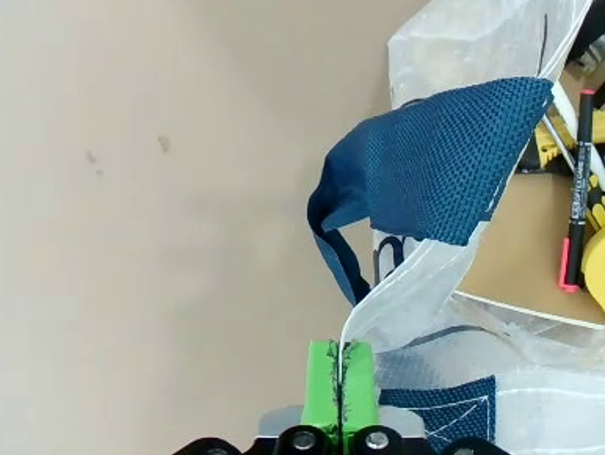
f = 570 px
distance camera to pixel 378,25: 380 mm
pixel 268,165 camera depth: 392 mm
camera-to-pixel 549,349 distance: 351 mm
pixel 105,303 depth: 409 mm
